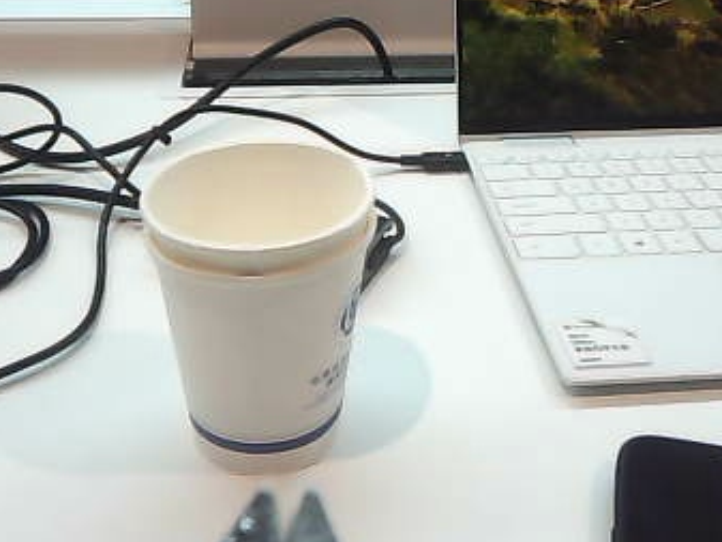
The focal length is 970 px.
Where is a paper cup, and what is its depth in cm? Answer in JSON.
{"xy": [262, 309], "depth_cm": 28.7}
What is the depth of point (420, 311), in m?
0.412
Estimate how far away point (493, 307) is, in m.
0.414
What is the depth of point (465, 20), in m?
0.544
